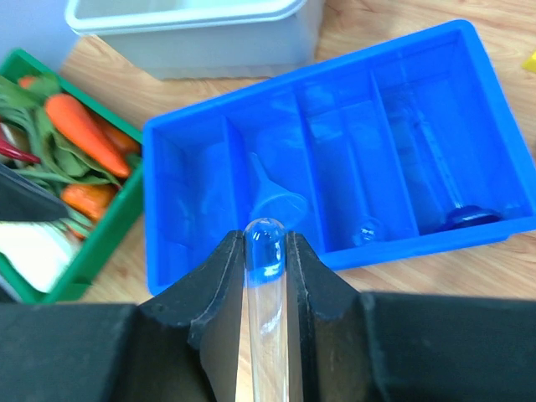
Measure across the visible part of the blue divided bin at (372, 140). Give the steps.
Real size ~ 34.8 cm
Opposite edges: (145, 235), (514, 119)
Apparent size = sqrt((514 - 145)**2 + (235 - 119)**2) = 387 px
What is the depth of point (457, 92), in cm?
36.0
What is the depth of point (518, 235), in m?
0.336
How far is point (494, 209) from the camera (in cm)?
32.2
